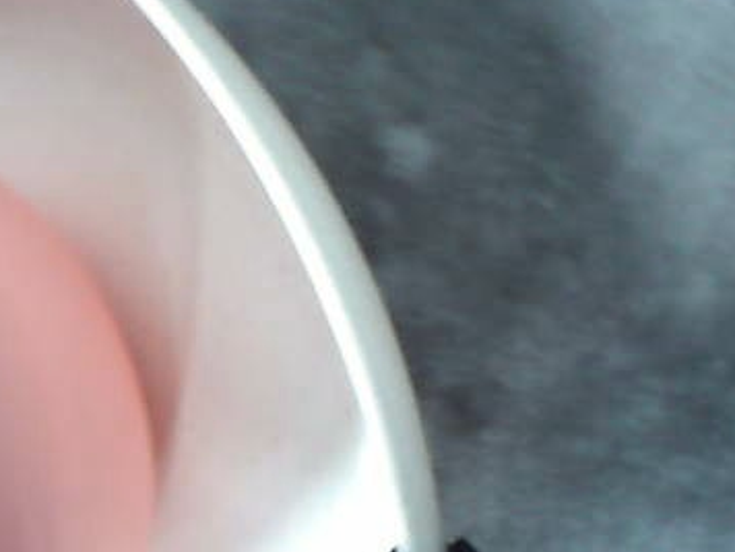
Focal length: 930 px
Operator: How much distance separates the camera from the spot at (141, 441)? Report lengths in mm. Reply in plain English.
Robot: By my estimate, the spot at (141, 441) is 137 mm from the camera.
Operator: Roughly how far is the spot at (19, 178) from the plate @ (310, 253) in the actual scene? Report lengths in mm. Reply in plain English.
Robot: Taking depth into account, the spot at (19, 178) and the plate @ (310, 253) are 72 mm apart.
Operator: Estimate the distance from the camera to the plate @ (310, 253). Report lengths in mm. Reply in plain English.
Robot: The depth at the plate @ (310, 253) is 100 mm.
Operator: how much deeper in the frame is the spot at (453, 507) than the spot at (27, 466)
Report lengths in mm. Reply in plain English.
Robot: The depth offset of the spot at (453, 507) relative to the spot at (27, 466) is 36 mm.
